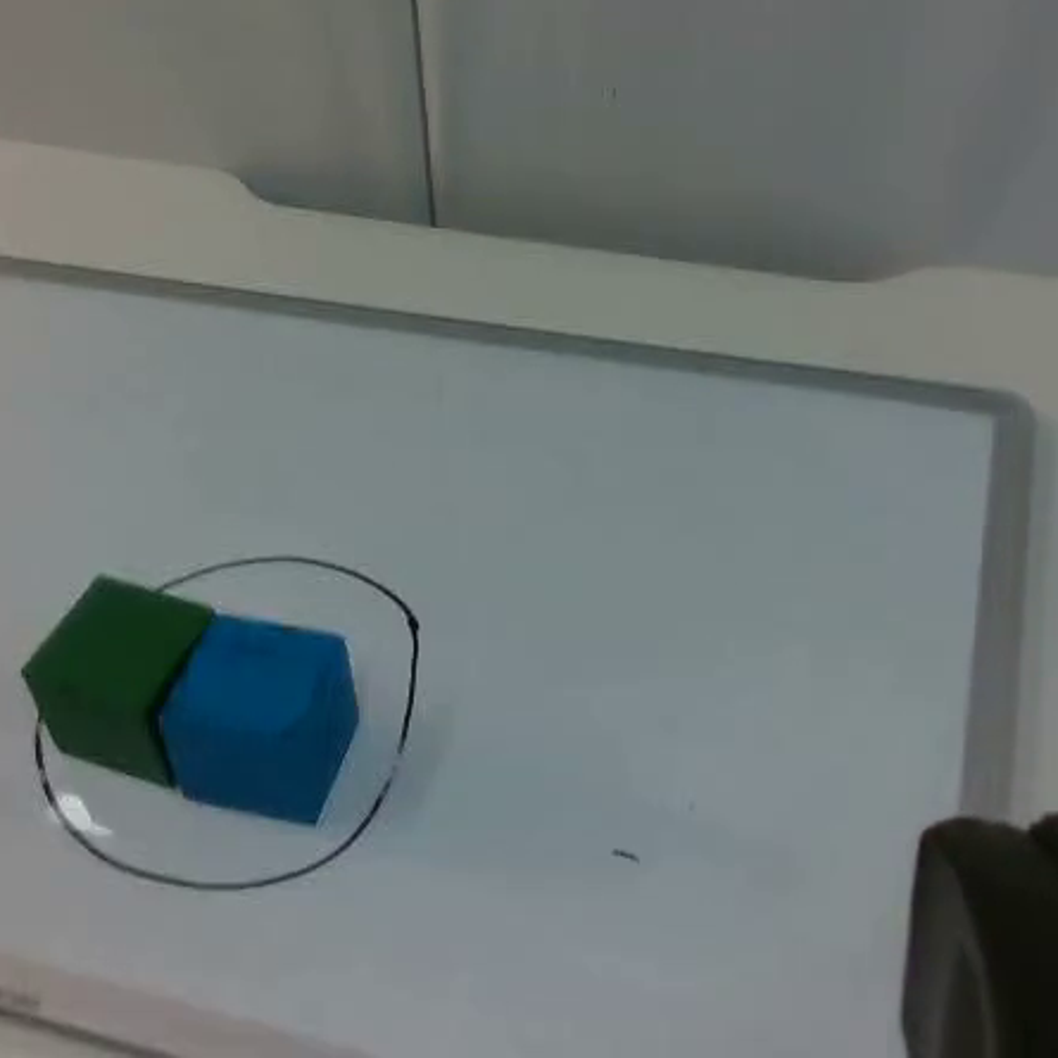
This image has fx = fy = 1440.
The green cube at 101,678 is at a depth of 499 millimetres.
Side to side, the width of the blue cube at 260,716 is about 68 millimetres.
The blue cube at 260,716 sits 480 millimetres from the camera.
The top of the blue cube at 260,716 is 57 millimetres above the work surface.
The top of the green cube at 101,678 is 56 millimetres above the work surface.
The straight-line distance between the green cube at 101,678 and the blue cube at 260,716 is 61 millimetres.
